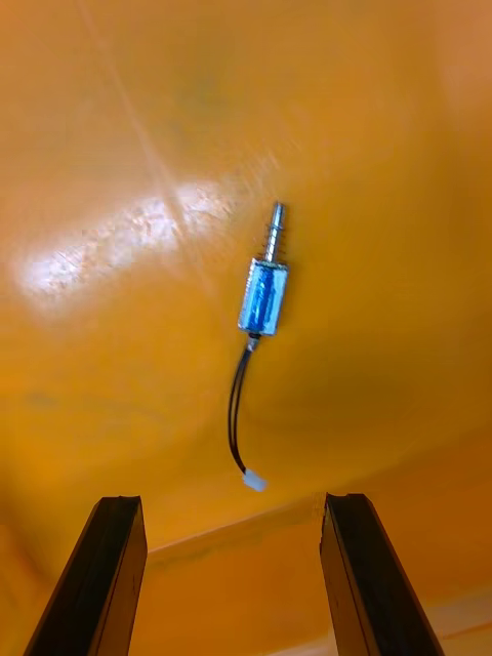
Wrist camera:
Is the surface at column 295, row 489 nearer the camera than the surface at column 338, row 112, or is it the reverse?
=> the surface at column 338, row 112
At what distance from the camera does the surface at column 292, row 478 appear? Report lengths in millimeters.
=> 197 millimeters
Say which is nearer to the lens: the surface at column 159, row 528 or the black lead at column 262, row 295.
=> the black lead at column 262, row 295
